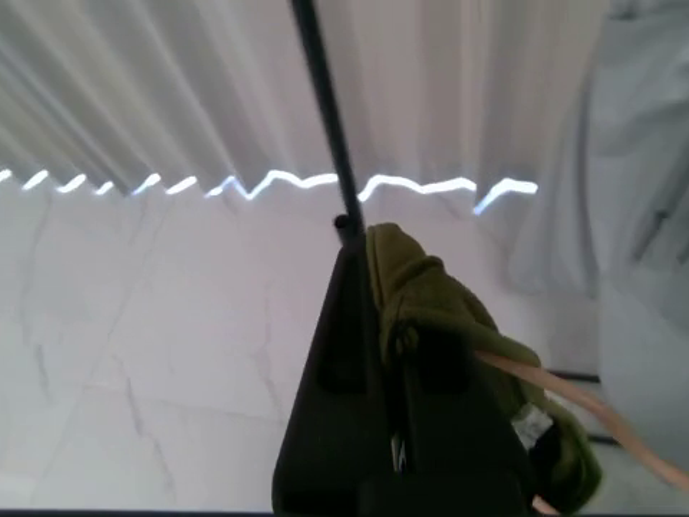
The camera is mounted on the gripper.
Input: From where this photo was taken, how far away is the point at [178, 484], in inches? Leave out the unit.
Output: 46.6
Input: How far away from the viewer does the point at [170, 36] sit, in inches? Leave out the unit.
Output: 46.8
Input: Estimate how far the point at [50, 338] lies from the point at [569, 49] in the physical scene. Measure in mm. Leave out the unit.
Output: 1675
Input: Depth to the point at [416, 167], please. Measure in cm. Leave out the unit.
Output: 151.2
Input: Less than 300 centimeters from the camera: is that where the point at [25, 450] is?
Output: Yep
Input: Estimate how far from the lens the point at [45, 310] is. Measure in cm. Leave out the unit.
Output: 152.6
